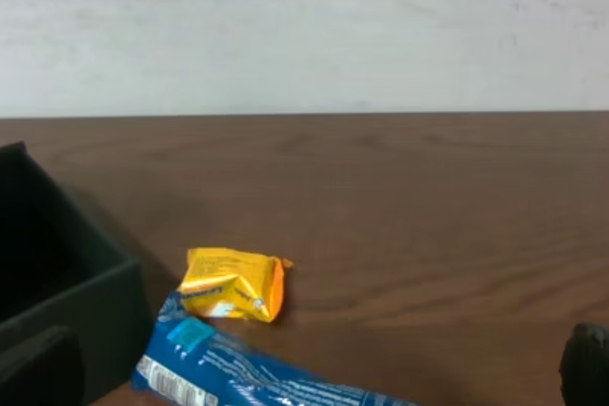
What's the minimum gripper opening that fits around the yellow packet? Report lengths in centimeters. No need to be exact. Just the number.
4
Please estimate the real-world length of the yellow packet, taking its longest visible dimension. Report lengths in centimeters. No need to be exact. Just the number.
6
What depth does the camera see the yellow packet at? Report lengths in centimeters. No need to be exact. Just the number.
31
